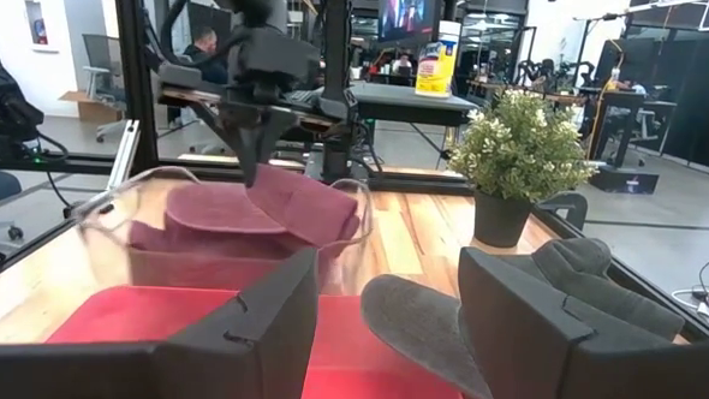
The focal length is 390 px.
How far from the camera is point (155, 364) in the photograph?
1.36 inches

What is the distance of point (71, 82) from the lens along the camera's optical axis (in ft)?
13.605

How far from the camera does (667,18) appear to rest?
4.280 m

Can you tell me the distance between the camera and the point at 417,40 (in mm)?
1105

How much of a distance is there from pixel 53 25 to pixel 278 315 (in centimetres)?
526.2

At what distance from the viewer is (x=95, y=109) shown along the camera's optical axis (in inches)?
161.12

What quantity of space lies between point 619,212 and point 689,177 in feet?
6.604

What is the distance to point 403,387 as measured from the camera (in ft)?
1.034

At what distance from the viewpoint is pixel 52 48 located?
158.14 inches

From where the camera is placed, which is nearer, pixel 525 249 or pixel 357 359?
pixel 357 359

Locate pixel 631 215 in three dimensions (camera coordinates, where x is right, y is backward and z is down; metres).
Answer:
(2.291, -3.172, 0.134)

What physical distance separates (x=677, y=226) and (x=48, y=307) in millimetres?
3884

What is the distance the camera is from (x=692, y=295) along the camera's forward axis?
2.111 m

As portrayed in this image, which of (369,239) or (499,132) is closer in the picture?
(499,132)

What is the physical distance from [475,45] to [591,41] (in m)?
1.347

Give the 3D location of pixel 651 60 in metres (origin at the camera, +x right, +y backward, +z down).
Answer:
(3.395, -4.357, -1.584)

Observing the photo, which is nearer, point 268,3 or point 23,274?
point 268,3

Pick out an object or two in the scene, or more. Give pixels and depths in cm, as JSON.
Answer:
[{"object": "hat", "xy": [263, 213], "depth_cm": 38.3}]
